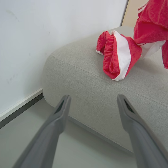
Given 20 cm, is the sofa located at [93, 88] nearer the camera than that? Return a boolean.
False
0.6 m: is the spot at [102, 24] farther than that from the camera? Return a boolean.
True
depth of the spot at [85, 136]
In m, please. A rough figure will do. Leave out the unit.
0.53
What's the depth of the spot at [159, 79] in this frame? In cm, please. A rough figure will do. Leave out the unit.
35
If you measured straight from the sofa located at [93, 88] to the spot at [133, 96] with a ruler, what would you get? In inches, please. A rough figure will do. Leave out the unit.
5
